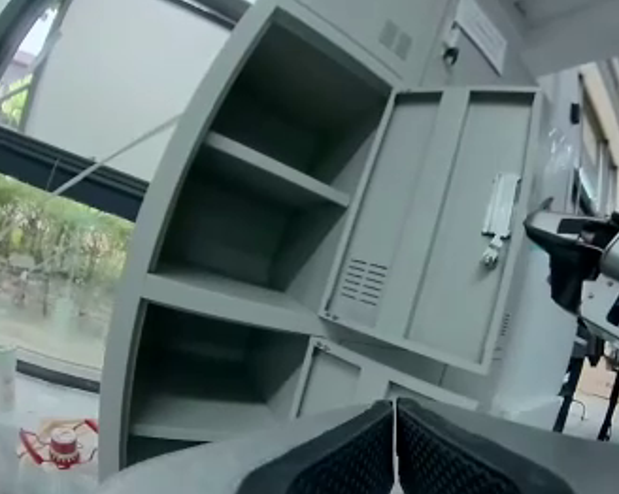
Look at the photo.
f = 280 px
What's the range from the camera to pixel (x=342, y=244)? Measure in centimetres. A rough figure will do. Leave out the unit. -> 45
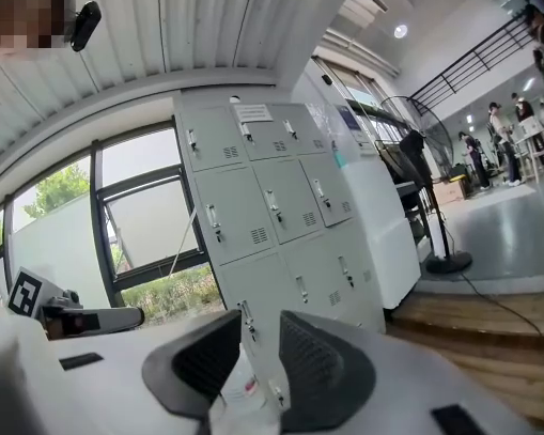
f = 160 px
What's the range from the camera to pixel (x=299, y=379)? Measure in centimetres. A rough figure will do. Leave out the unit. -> 7
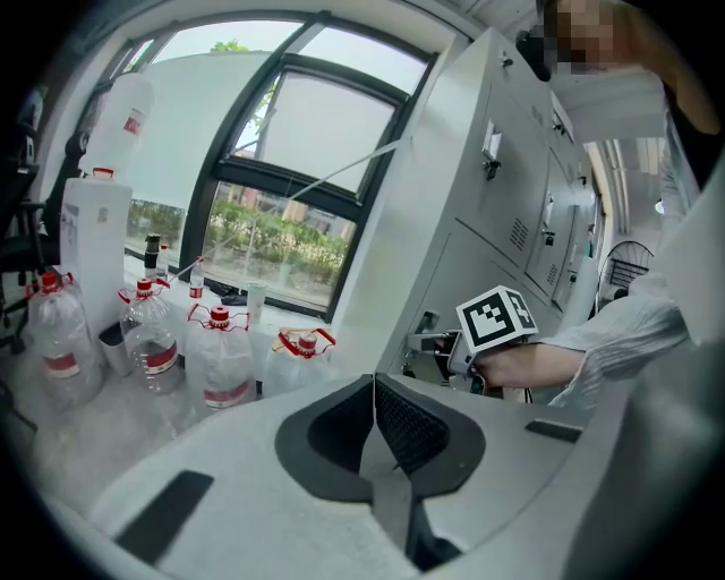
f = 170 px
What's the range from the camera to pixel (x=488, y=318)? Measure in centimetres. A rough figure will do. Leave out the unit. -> 18
